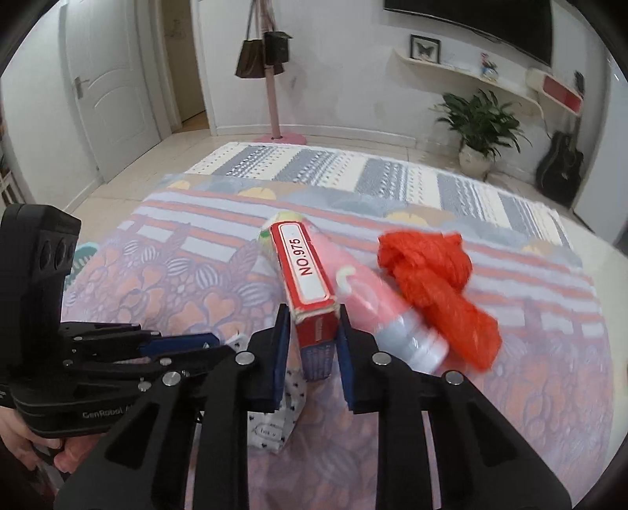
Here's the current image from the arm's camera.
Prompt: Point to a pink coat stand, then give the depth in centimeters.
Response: [274, 98], 118 cm

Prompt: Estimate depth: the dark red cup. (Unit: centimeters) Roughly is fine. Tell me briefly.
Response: This image doesn't seem to have a dark red cup in it.

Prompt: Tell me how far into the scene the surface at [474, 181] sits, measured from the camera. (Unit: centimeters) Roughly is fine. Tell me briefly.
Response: 34 cm from the camera.

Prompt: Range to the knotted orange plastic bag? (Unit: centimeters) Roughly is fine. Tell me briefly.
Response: Roughly 13 cm from the viewpoint.

